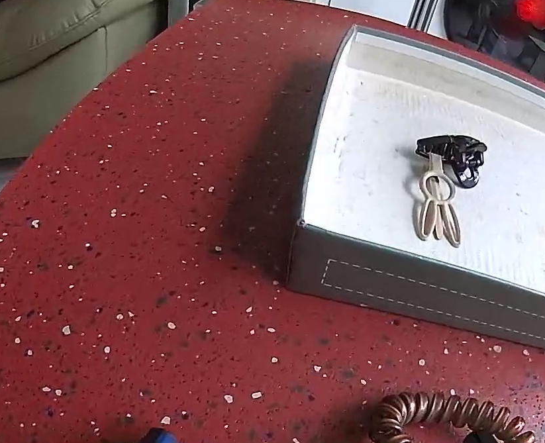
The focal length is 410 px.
1. I want the one farther from the camera, the black clip at (454, 158) or the spot at pixel (420, 410).
In this photo, of the black clip at (454, 158) and the spot at pixel (420, 410), the more distant one is the black clip at (454, 158).
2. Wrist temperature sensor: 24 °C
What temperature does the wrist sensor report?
The wrist sensor reports 24 °C.
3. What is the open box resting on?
A red speckled tabletop
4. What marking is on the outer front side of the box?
A dashed white rectangular outline
5. I need to know which of the spot at pixel (318, 340) and the spot at pixel (144, 124) is farther from the camera.
Between the spot at pixel (318, 340) and the spot at pixel (144, 124), the object deeper in the scene is the spot at pixel (144, 124).
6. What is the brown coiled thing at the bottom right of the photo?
It looks like a spiral hair tie.
